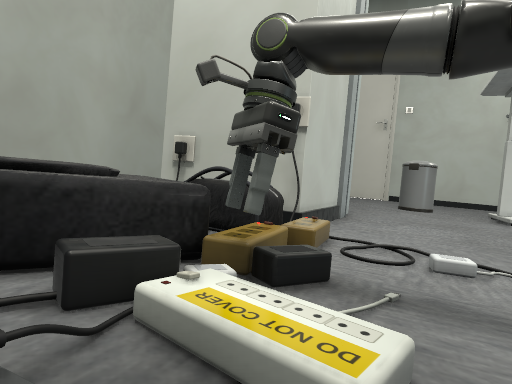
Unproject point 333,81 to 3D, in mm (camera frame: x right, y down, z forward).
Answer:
(272, -388, 1196)

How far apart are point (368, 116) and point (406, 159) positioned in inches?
30.06

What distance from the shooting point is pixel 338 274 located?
55.0cm

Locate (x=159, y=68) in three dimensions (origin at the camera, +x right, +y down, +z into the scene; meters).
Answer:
(-0.741, -0.948, 2.618)

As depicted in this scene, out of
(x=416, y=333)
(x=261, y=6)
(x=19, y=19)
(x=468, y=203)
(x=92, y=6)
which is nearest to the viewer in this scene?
(x=416, y=333)

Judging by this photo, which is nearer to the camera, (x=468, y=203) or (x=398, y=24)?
(x=398, y=24)

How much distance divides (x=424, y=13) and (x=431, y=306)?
1.126ft

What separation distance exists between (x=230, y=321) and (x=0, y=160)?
42.0 centimetres

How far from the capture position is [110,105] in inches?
87.83

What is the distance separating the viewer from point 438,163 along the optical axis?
4.272m

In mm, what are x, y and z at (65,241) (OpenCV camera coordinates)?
(-198, 52, 355)

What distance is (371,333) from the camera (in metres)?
0.251

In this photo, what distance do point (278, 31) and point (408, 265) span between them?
0.499m

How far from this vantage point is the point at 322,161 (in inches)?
45.70

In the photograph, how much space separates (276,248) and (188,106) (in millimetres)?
767

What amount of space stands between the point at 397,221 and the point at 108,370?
1561 mm

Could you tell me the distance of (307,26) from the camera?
402 millimetres

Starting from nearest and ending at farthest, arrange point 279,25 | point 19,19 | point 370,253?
point 279,25 < point 370,253 < point 19,19

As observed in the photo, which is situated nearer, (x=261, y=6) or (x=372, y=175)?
(x=261, y=6)

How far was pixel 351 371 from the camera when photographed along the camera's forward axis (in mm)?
197

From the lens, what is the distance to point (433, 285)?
53.4cm

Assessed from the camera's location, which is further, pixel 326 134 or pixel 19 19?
pixel 19 19

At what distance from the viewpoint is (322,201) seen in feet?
4.000
